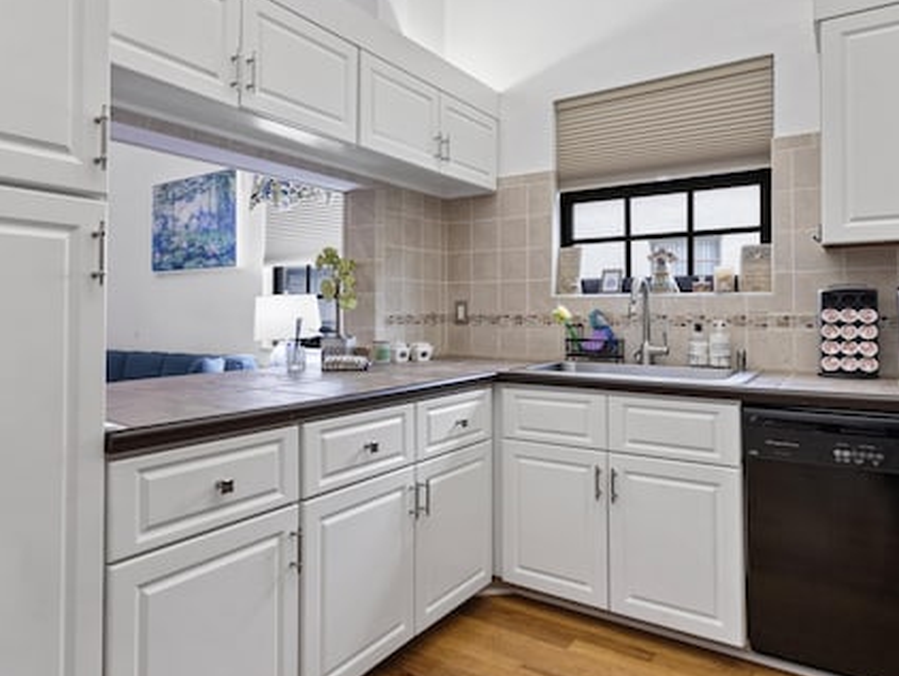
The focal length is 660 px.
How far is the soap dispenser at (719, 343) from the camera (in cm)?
268.4
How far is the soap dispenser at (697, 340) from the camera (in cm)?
275.9
